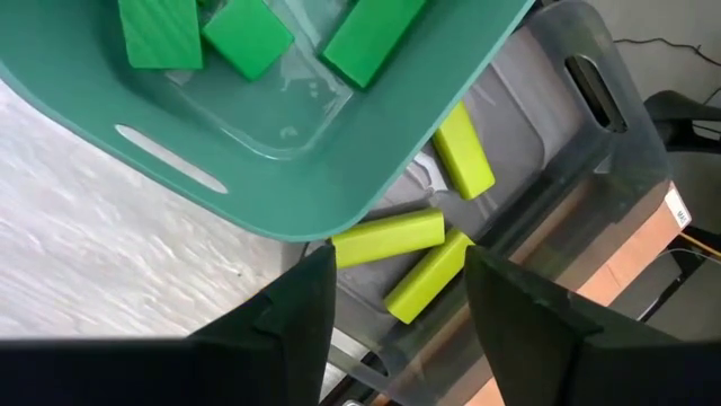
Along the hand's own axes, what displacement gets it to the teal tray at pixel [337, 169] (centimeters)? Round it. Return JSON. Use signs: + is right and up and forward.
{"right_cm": -2, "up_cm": 0, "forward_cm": 9}
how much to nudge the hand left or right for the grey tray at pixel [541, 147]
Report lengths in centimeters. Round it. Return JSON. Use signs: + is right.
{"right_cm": 12}
